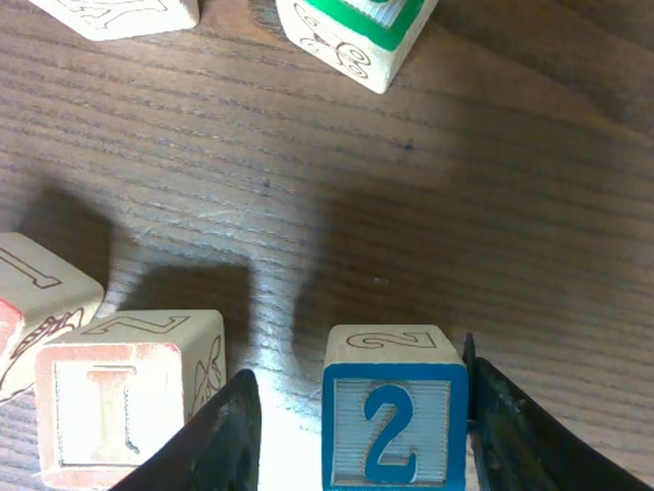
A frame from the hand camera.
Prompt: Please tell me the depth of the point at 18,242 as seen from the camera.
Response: 115 mm

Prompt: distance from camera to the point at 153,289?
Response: 120 mm

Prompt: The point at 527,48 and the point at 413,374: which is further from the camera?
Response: the point at 527,48

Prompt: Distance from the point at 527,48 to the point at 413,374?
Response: 87 mm

